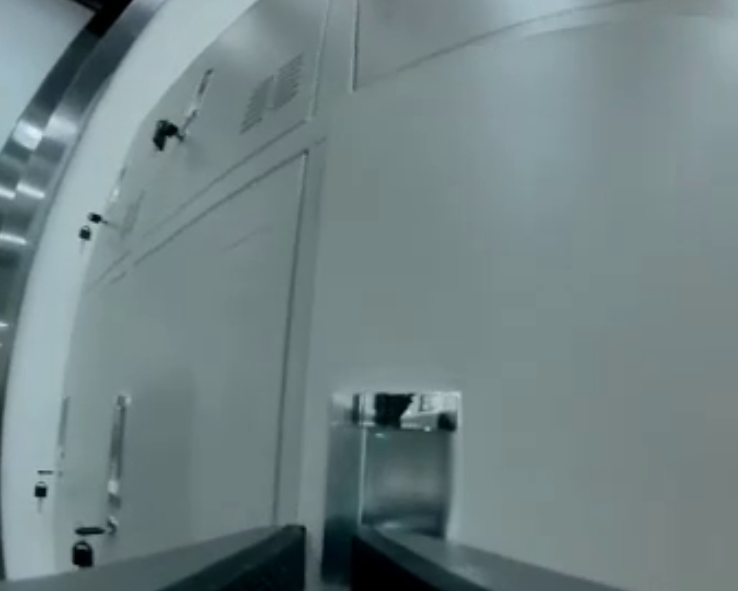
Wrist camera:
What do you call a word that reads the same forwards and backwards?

A palindrome

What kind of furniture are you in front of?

Pale lockers or cabinets

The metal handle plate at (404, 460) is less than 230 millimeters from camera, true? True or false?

true

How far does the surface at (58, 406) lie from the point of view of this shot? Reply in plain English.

Around 421 millimeters.

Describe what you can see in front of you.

I'm facing a bank of pale grey lockers or cabinets, curved by the wide-angle view. Several on the left have small padlocks and slim handles, and one has vent slots. A shiny recessed metal fitting sits just beyond my dark gripper fingers.

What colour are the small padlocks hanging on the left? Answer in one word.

Black

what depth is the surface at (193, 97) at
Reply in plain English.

Its depth is about 405 millimeters.

